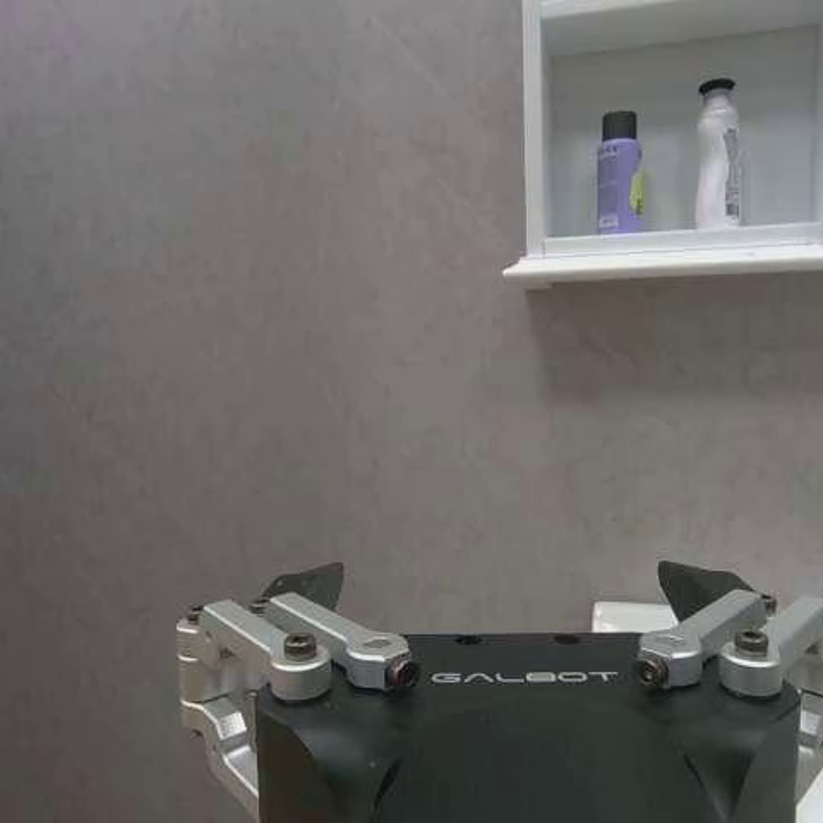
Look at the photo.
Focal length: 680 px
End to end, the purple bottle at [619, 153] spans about 99 mm.
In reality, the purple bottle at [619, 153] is 36 mm wide.
